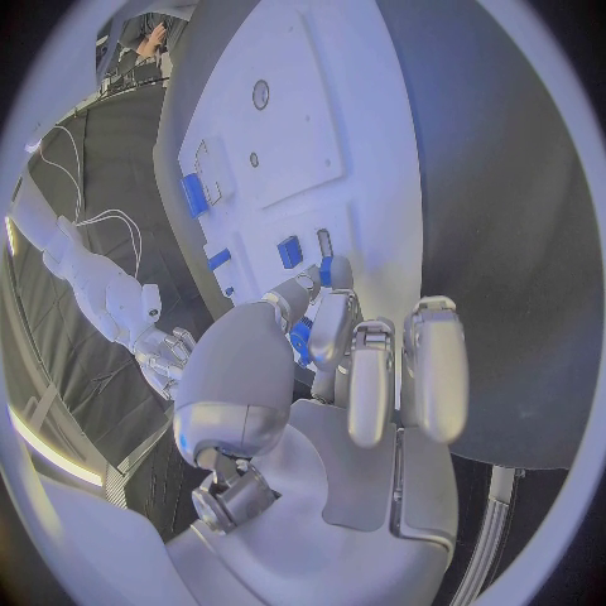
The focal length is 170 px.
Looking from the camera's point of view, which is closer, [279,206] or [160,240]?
[279,206]

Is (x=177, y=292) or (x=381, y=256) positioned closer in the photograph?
(x=381, y=256)

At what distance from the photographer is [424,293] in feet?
0.392

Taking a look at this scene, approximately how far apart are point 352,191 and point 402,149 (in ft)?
0.142

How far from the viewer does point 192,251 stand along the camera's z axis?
1.525 feet

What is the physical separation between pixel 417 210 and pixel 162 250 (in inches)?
47.77

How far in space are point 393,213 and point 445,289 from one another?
2.48 inches

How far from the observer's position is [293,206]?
0.152 m

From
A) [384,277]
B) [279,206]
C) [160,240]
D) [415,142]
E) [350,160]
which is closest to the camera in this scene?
[415,142]

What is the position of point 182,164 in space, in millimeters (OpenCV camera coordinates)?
(-257, -233, 253)

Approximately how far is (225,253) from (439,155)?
0.277m

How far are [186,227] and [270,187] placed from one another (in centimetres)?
42.1

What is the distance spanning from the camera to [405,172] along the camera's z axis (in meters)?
0.086

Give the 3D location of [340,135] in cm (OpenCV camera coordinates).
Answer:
(2.4, -9.5, 9.5)

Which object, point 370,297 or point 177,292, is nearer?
point 370,297

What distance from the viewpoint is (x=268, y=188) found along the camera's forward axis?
0.151 meters

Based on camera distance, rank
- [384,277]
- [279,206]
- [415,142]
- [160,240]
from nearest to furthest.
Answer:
[415,142] < [384,277] < [279,206] < [160,240]

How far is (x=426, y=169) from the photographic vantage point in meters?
0.081

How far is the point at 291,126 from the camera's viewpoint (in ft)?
0.350

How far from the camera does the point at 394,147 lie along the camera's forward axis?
82mm

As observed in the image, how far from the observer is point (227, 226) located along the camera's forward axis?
0.804 feet

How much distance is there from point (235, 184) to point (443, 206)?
221 mm

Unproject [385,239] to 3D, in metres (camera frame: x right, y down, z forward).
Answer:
(0.060, -0.039, 0.116)
